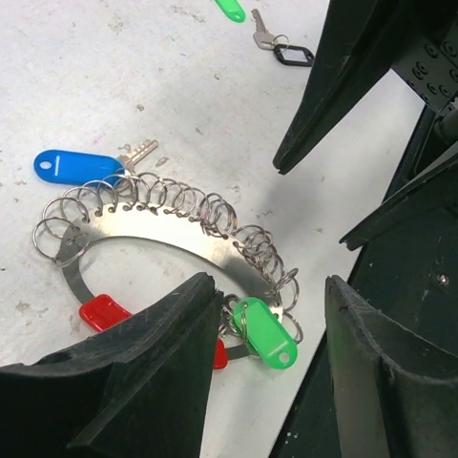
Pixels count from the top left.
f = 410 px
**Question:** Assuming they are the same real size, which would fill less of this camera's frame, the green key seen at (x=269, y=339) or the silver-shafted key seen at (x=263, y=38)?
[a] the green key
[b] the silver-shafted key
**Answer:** [b] the silver-shafted key

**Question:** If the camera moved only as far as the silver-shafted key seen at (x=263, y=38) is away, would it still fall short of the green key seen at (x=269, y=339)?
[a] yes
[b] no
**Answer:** [b] no

